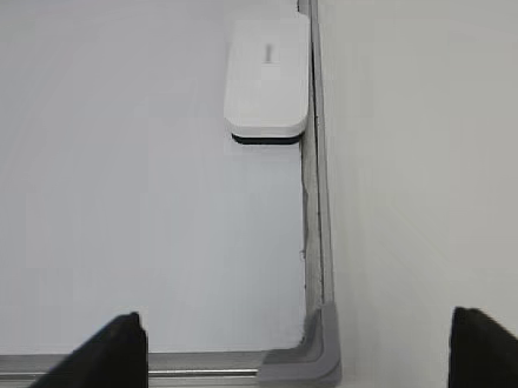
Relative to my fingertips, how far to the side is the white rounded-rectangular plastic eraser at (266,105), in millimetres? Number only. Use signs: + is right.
-16
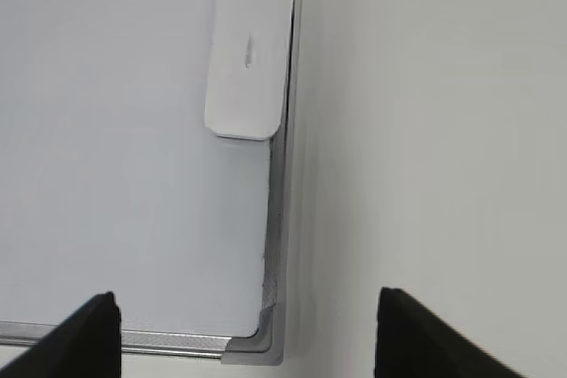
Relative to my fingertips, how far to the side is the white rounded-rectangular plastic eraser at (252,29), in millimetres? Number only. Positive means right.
+12
